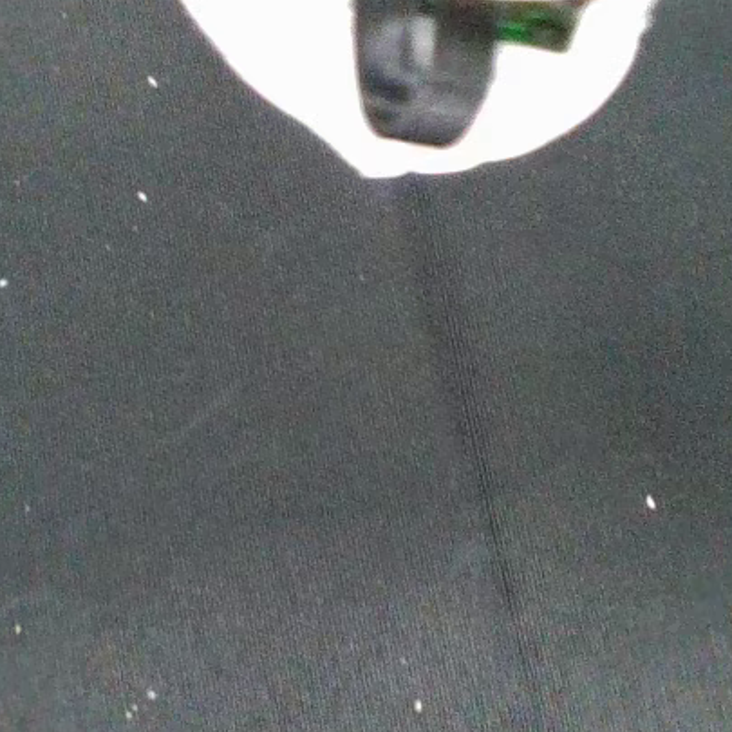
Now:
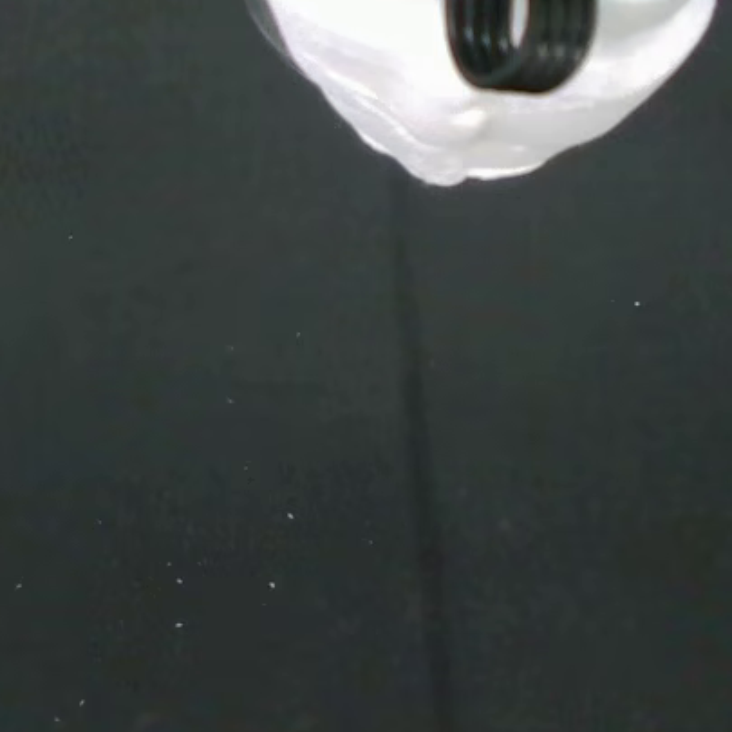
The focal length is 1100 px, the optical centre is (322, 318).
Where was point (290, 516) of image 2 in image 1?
[154, 82]
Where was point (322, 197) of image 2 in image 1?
out of view
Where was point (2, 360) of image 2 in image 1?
out of view
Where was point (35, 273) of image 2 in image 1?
out of view
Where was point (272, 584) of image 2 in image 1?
[144, 196]
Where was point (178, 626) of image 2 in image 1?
[4, 284]
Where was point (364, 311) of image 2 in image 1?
out of view
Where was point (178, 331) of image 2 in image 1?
out of view
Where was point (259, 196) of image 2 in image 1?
out of view
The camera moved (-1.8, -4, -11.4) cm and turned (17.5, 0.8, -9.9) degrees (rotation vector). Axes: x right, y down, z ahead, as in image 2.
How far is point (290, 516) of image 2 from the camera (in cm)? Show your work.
Match in image 1: (154, 82)
Lens distortion: small
Without the rotation = (154, 82) rotated by (-17.5, -0.8, 9.9) degrees = (156, 394)
Shift in x = 156 - 290 = -134 px
Pixels from centre = 156 - 322 = -166 px
Depth = (focal length · move right - pixels from centre · move ahead) / shift = (1100 · (-1.8) - (-166) · (-11.4)) / (-134) = (-1980 - 1892.4) / (-134) = -3872.4 / (-134) = 28.9 cm
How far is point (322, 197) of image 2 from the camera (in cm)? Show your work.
Match in image 1: out of view, so can't triangulate
Estimated depth ≈ 33.2 cm
